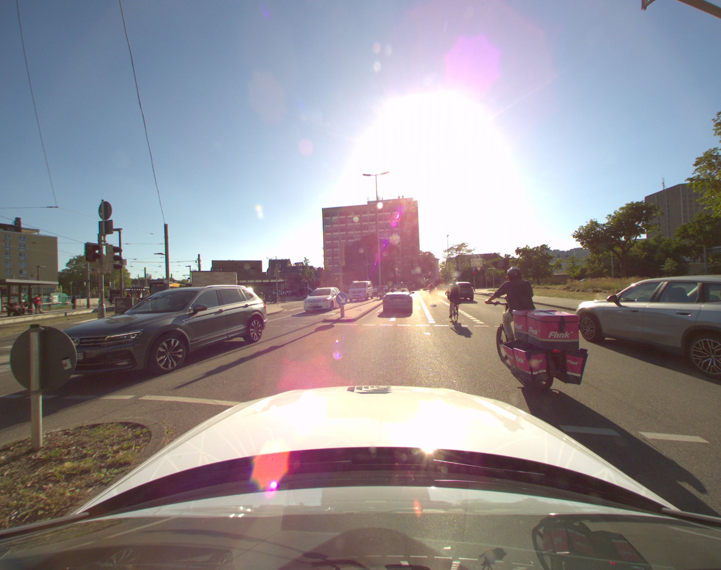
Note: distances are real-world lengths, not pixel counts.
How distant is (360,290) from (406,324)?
16.6 meters

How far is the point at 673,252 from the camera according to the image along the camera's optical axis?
75.5 m

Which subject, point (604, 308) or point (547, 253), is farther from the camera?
point (547, 253)

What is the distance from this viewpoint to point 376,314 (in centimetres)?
1374

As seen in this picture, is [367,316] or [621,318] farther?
[367,316]

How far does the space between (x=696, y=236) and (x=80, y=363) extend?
4430 inches

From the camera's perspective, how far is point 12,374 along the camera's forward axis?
574 cm

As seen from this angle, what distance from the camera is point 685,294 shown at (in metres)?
4.90

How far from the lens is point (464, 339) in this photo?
735 cm

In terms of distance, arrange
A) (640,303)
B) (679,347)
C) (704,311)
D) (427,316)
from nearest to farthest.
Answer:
(704,311) → (679,347) → (640,303) → (427,316)

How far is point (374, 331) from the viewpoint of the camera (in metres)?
8.98

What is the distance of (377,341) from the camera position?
7.49m

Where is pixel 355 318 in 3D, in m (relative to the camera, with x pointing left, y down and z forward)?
(0.44, 1.51, 11.69)

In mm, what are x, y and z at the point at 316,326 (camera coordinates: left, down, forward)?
(1850, 1610, 10222)

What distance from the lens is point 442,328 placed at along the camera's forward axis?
30.6 feet

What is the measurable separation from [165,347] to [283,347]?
96.7 inches

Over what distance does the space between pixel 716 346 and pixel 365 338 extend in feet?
21.6

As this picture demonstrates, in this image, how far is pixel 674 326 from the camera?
15.5 feet

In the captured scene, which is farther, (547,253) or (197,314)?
(547,253)

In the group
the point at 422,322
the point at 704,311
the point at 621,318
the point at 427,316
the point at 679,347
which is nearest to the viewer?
the point at 704,311

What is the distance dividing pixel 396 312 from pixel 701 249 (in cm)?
9873

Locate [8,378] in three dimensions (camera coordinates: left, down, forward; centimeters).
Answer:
(715, 189, 540)

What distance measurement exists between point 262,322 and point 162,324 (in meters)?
3.17
